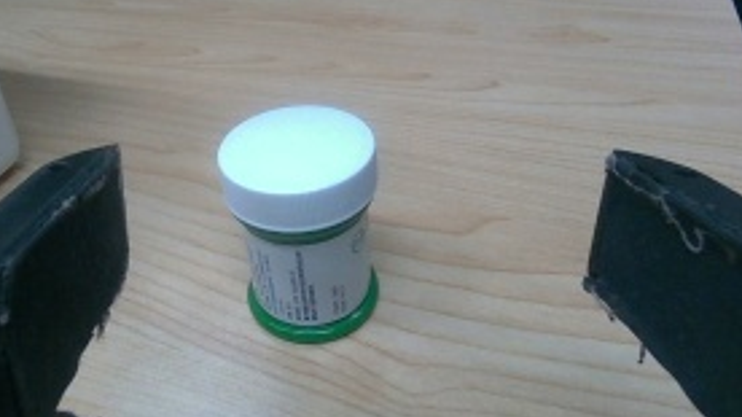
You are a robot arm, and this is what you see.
Edge to edge, the small jar spans three centimetres.
The maximum extent of the small jar is roughly six centimetres.
The depth of the small jar is fifteen centimetres.
